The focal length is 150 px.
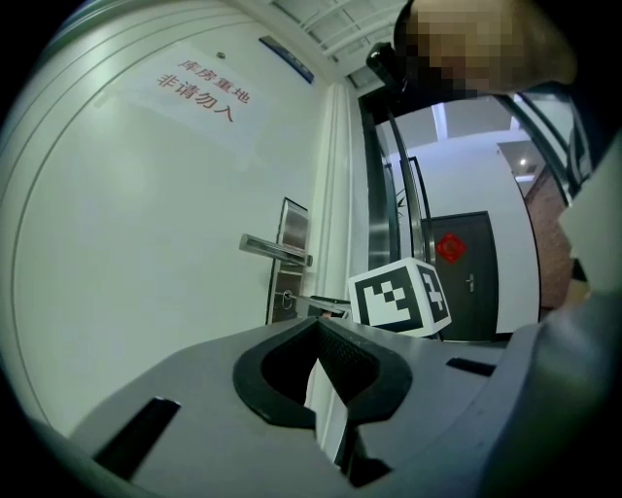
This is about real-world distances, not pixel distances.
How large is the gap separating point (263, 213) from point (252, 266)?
0.327 feet

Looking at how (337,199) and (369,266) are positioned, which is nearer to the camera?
(337,199)

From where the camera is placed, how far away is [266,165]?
267mm

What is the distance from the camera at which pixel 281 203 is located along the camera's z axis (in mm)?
291

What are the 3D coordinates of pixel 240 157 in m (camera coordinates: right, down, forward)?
(-0.130, -0.165, 0.226)

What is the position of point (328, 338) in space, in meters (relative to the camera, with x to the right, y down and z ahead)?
(0.010, 0.061, 0.089)

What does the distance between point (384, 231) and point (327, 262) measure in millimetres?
340

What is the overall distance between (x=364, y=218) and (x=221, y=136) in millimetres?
515

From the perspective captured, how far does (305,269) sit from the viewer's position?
1.050 ft

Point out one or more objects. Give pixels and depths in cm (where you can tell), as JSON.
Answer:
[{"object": "lever handle", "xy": [275, 249], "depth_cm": 20.3}, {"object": "key", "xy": [325, 302]}]

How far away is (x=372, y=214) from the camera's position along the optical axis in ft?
1.917

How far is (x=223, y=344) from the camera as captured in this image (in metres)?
0.062

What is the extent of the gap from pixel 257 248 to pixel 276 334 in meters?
0.124

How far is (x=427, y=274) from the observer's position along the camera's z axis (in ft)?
0.370

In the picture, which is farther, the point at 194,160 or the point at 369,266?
the point at 369,266

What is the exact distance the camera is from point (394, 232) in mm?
598

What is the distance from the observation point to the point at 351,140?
48.3 cm

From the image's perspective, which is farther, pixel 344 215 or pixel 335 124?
pixel 335 124
